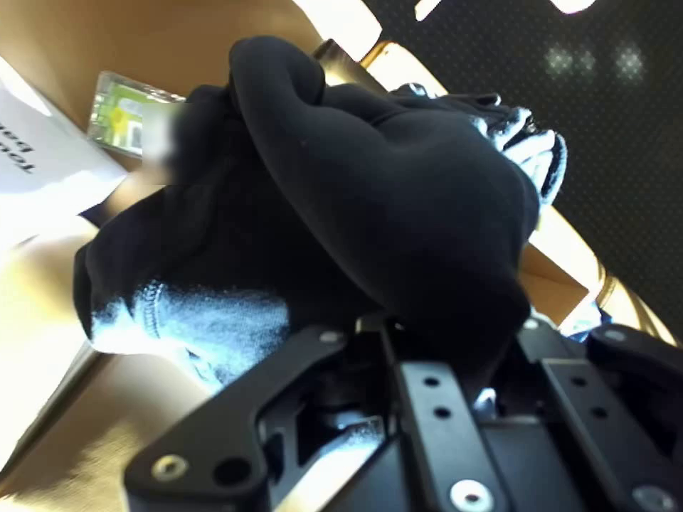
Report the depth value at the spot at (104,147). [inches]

28.0 inches

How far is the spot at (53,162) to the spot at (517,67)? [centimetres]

94.0 centimetres

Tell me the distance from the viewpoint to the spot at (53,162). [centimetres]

60.2 centimetres

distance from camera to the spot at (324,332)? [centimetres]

12.4 centimetres

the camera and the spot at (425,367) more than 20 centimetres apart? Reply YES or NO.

NO

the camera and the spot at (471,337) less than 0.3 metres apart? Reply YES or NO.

YES

